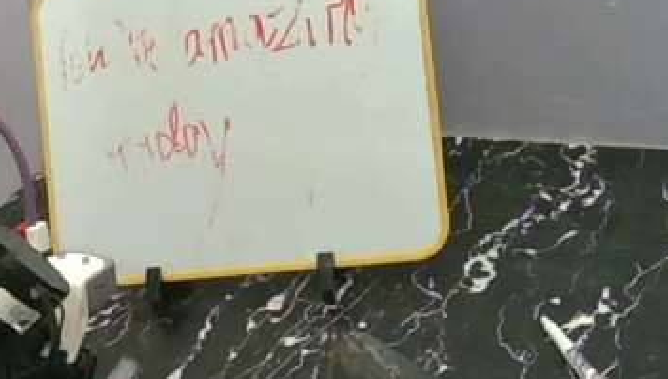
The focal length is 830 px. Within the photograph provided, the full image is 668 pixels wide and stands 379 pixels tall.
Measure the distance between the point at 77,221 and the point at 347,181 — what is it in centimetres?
24.7

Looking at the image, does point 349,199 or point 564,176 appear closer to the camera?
point 349,199

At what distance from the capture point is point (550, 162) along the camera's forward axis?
0.76 metres

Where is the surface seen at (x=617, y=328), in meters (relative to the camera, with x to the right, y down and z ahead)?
(0.184, 0.094, 0.591)

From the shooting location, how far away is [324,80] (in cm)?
67.2

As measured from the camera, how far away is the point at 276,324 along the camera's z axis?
0.66 meters

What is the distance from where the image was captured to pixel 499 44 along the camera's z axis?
2.501ft

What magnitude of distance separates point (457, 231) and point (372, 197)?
0.09 meters

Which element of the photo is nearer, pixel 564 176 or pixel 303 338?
pixel 303 338

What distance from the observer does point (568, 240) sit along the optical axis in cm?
67.3

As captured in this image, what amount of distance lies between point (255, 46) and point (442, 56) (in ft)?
0.63

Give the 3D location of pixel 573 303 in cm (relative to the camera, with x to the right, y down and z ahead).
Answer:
(16.3, 8.1, 61.9)

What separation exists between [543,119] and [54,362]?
497 millimetres

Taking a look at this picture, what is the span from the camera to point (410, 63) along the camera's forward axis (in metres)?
0.66

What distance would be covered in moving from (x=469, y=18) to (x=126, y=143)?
0.32 meters

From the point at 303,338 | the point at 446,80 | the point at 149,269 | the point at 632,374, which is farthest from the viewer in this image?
the point at 446,80

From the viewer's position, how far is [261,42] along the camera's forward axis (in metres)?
0.68

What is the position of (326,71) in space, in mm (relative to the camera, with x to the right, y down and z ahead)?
(-9, -92, 671)

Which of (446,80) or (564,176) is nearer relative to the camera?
(564,176)

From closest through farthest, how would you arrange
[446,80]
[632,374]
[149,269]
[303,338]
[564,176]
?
[632,374]
[303,338]
[149,269]
[564,176]
[446,80]

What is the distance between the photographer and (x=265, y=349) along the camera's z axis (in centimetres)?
63.7

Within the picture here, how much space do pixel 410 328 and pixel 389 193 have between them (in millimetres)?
105

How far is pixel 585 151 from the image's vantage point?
765 mm
